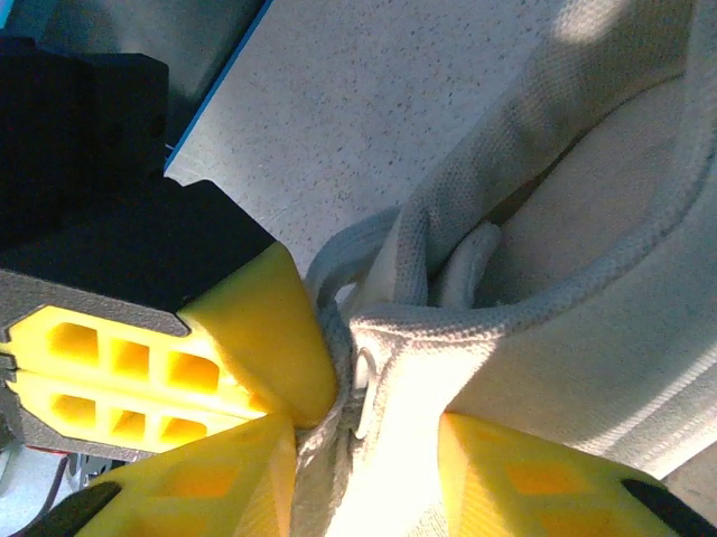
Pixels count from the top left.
* **estimated 3D distance, the point at (17, 350) to the point at (397, 377):** 7.5 centimetres
* **pixel of the eyelet:** (361, 369)
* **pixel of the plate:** Plate not found
